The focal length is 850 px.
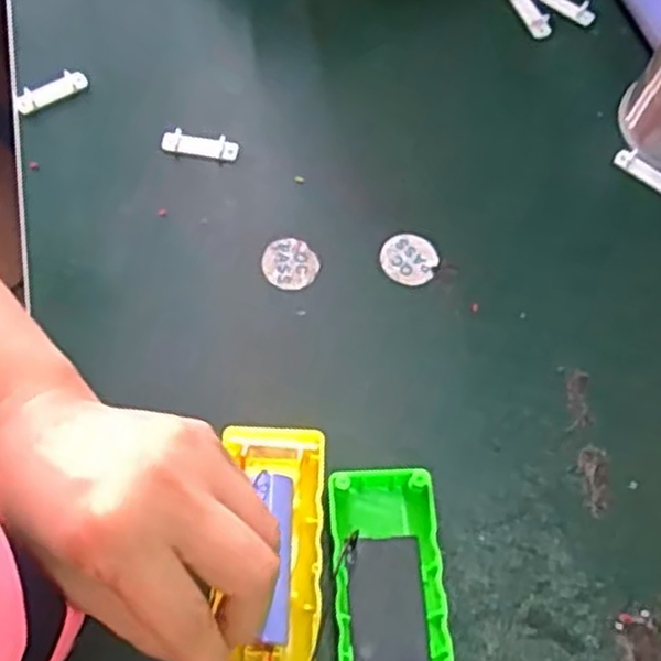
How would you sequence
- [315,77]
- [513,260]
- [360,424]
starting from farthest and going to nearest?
[315,77] > [513,260] > [360,424]

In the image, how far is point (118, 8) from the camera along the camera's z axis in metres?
0.474

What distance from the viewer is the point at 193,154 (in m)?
0.432

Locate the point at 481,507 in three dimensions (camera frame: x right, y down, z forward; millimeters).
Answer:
(65, 76, 360)

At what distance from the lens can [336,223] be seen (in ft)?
1.377

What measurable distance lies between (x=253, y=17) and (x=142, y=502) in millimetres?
322

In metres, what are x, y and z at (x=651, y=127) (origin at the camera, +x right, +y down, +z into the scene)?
(0.164, -0.103, 0.448)

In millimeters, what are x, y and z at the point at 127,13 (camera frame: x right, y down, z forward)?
(-110, -171, 471)

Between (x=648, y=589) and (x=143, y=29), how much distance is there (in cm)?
37.3

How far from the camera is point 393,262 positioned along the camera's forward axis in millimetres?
413

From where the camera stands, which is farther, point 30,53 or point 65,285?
point 30,53

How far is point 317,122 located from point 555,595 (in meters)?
0.257

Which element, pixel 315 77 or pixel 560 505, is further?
pixel 315 77

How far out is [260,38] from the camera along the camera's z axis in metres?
0.471

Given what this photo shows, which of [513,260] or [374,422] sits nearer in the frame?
[374,422]

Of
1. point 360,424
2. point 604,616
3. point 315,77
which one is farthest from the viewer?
point 315,77

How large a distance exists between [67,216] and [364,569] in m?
0.219

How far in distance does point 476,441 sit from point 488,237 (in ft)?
0.344

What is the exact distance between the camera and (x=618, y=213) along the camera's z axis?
432 millimetres

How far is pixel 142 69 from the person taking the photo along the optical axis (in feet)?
1.480

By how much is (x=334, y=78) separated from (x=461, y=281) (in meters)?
0.135

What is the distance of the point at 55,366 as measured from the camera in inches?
12.20

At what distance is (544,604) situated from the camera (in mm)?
344
